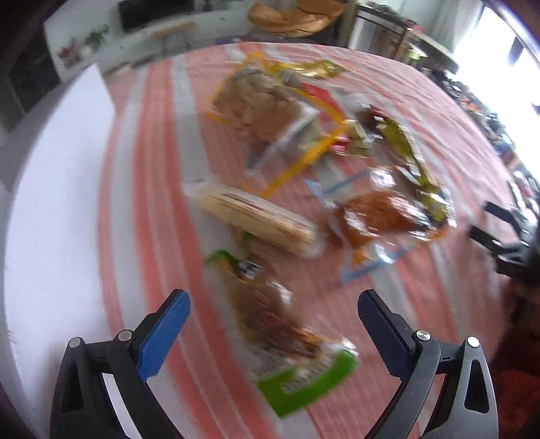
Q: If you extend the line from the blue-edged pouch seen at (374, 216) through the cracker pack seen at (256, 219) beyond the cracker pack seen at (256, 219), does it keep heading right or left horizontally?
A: left
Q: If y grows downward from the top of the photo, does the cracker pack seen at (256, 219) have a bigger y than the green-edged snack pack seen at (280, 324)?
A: no
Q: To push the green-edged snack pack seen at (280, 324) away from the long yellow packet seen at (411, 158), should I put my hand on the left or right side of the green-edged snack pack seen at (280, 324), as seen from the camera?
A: right
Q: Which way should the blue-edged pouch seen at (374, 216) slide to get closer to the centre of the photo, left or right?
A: left
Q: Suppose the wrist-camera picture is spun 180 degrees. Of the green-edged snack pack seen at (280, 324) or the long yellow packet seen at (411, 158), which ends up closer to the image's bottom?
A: the long yellow packet
